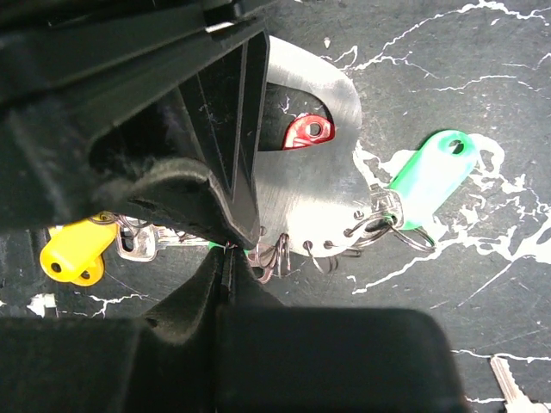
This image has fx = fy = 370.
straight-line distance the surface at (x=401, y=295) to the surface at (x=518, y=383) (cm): 7.8
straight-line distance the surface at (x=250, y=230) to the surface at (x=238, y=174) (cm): 2.1
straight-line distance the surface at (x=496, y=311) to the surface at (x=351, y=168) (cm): 10.1
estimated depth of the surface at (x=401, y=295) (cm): 18.5
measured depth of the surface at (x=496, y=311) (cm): 18.6
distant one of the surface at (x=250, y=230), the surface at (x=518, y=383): surface at (x=518, y=383)
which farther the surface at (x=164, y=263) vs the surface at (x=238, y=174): surface at (x=164, y=263)
